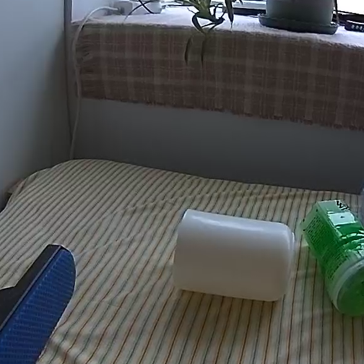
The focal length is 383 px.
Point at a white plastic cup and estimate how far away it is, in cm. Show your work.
Pixel: (234, 260)
Endpoints: (174, 248), (295, 266)
Size in pixels = sqrt((295 - 174)^2 + (266 - 248)^2) = 122 px
Actual size ≈ 9.8 cm
Depth = focal length * actual size / size in pixels = 383 * 9.8 / 122 = 30.8 cm
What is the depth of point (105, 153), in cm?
66.3
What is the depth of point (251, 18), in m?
0.722
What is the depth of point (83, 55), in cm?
60.2
